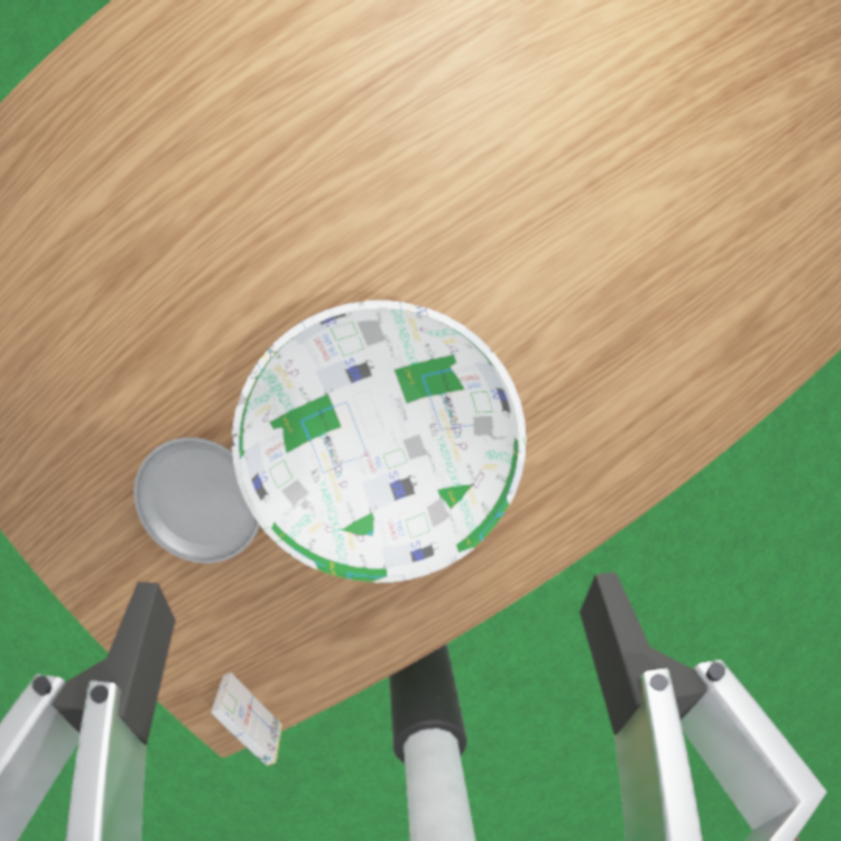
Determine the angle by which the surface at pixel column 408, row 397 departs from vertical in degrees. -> 90
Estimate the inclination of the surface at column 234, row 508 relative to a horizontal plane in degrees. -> 0
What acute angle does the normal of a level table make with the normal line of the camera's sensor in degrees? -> 15
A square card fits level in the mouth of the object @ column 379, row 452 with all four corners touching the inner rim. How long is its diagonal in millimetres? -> 222
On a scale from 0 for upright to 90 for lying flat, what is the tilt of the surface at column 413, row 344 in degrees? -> 49
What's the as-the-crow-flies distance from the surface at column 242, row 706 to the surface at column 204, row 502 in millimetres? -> 241
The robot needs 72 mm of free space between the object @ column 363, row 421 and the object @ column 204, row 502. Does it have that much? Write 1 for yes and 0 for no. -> 0
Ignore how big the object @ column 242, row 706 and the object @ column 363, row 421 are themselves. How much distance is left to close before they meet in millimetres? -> 221
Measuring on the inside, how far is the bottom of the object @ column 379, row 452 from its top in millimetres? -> 85
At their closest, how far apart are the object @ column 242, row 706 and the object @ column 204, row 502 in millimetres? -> 153
